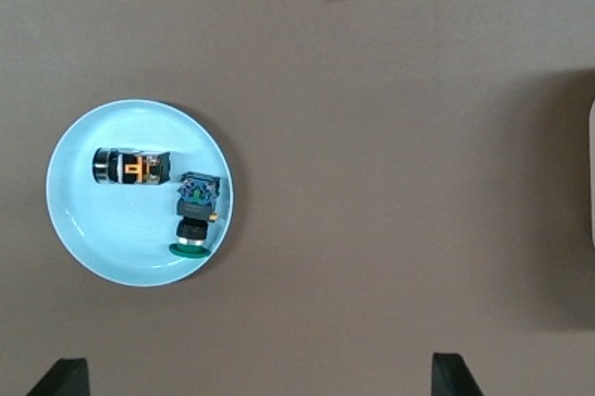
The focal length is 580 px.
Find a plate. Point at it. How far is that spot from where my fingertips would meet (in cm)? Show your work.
Where the fingertips would meet: at (264, 367), depth ≈ 16.4 cm
Plate: at (118, 227), depth ≈ 58.6 cm
Ahead = object depth - fingertip depth = 58.6 - 16.4 = 42.2 cm
Right of the fingertips ≈ -17.4 cm
Down from the fingertips ≈ 1.8 cm
Straight-line distance = sqrt(ahead^2 + right^2 + down^2) = sqrt(42.2^2 + (-17.4)^2 + 1.8^2) = 45.7 cm
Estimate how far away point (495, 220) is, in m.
0.559
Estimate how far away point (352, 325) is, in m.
0.581
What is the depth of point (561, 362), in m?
0.571
